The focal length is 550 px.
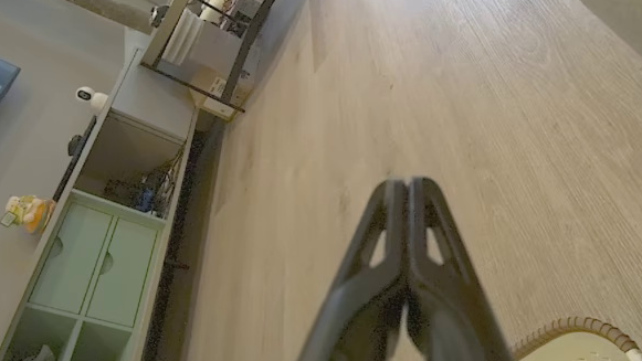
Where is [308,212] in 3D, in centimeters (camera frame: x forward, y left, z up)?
(141.0, 2.6, -7.7)

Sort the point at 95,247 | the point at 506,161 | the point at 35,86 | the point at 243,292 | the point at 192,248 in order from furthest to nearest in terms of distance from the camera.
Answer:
the point at 35,86
the point at 192,248
the point at 95,247
the point at 243,292
the point at 506,161

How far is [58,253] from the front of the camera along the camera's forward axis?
1824mm

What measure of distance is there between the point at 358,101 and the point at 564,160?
29.78 inches

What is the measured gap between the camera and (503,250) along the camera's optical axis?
736 mm

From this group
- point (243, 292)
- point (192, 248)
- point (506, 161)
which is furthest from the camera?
point (192, 248)

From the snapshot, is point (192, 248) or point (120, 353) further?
point (192, 248)

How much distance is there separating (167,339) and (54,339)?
0.478 metres

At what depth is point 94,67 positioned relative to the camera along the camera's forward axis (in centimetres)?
300.9

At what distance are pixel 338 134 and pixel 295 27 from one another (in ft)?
3.351

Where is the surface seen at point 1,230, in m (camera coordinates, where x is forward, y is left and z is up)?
(2.227, 1.156, -0.170)

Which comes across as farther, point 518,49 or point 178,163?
point 178,163

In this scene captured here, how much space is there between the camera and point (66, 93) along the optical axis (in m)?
2.818

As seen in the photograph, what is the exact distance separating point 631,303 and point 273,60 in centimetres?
207.3

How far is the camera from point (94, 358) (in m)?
1.838

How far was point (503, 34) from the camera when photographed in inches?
35.56

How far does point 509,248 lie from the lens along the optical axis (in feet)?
2.384

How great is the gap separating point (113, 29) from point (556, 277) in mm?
3149

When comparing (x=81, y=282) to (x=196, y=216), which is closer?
(x=81, y=282)

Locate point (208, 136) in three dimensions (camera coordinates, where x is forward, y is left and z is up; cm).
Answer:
(299.1, 58.0, 23.8)

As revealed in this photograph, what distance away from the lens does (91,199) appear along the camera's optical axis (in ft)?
6.584

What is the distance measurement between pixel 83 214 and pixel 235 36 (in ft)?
3.601

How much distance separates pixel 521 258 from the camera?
702 mm
